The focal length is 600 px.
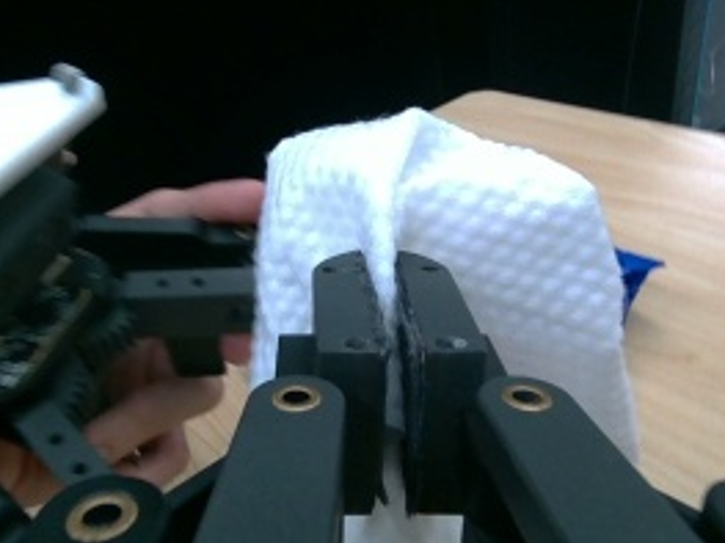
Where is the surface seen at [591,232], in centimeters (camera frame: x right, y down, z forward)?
(4.1, -0.7, 11.2)

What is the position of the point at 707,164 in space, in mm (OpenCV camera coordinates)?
(262, -82, 471)

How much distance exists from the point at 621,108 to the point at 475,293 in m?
1.419

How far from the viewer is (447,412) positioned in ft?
0.253

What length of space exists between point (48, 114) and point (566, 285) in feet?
0.356

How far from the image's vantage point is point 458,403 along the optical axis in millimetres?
77

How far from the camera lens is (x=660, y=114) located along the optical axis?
1.389 metres

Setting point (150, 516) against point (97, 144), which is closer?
point (150, 516)

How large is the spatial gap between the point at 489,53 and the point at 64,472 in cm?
141.1

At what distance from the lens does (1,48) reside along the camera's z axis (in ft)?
2.436

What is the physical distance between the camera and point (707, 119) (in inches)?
61.87

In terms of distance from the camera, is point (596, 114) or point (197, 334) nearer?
point (197, 334)

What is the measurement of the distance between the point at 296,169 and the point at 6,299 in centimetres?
7.3

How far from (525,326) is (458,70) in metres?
1.335

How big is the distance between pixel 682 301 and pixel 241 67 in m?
0.813

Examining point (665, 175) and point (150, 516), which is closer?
point (150, 516)

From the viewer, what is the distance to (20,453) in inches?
5.83

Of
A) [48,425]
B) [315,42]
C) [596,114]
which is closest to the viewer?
[48,425]

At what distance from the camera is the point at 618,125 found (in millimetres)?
549

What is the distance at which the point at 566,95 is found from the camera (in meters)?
1.374

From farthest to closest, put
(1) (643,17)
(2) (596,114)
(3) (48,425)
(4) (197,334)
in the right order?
(1) (643,17), (2) (596,114), (4) (197,334), (3) (48,425)

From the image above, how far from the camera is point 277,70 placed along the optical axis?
1024mm

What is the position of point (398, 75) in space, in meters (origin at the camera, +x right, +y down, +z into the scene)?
(0.071, -0.397, 1.218)
